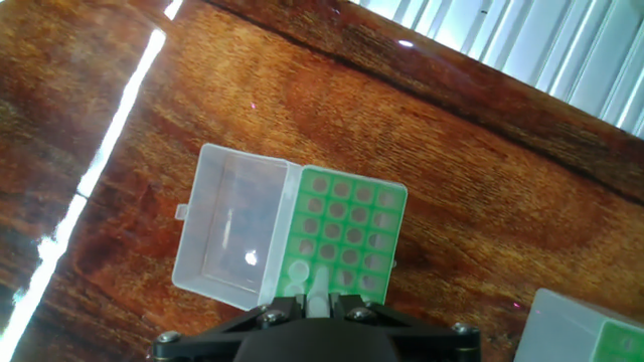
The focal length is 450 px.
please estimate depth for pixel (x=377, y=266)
351 mm
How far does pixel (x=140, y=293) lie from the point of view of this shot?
490 mm
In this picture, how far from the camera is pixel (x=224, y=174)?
427 mm
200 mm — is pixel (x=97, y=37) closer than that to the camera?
no
